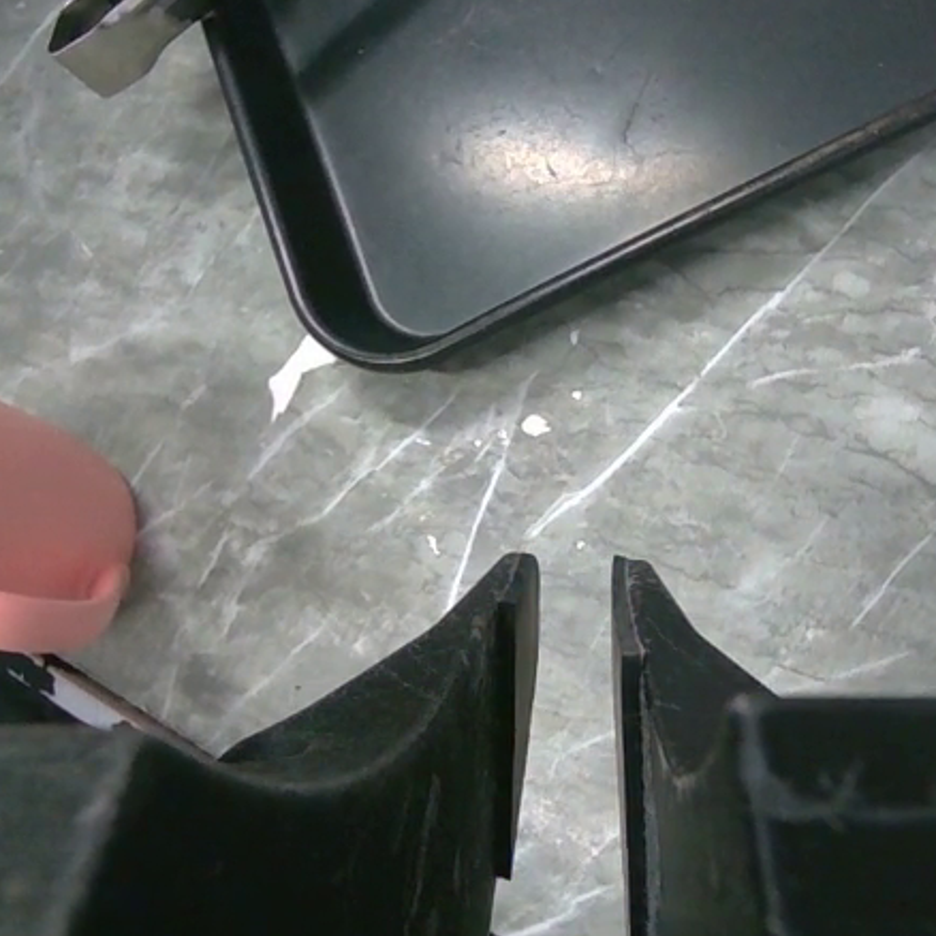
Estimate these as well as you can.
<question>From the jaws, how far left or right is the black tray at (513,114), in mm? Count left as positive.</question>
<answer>25</answer>
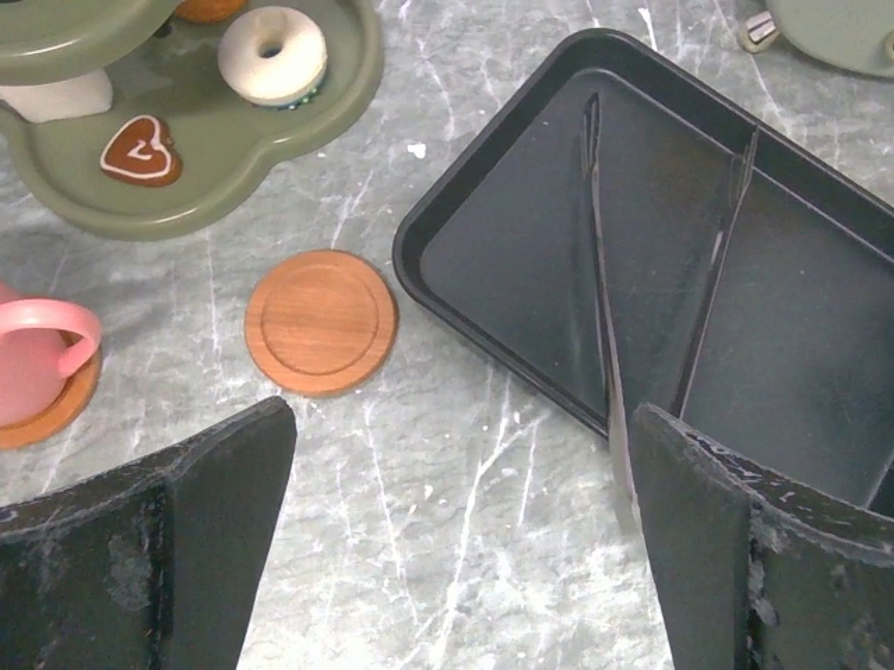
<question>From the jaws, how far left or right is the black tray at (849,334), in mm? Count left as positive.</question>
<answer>-243</answer>
